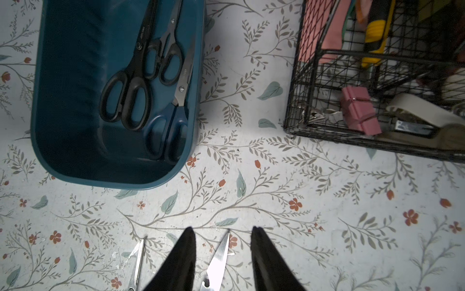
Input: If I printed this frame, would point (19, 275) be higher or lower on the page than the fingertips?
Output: Lower.
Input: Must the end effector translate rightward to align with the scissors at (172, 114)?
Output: No.
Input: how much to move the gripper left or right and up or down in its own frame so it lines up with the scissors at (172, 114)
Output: 0.070m to the left; 0.025m up.
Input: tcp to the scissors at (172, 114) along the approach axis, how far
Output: 0.138m.
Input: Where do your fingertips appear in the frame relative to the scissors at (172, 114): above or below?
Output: Below.
